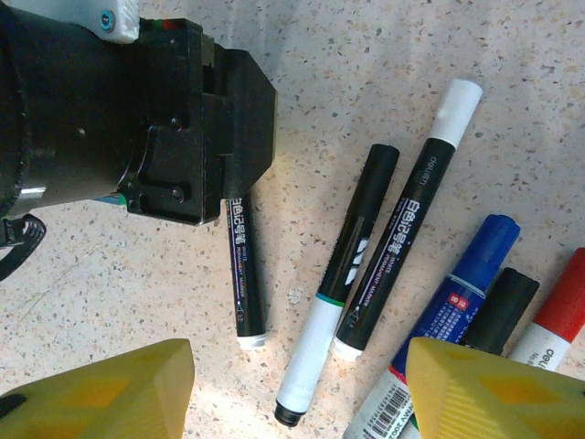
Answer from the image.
- Would a 26 millimetres slot accommodate the long black cap at <361, 219> widthwise?
- Yep.
- Do you think the white cap at <454, 110> or the long black cap at <361, 219> is bigger in real life?
- The long black cap.
- Tell me the width of the white cap at <454, 110> in the real world. A rough figure will do.
- Approx. 15 millimetres.
- how far the white cap at <454, 110> from the blue pen at <457, 302>
A rough figure will do.
- Approx. 89 millimetres.
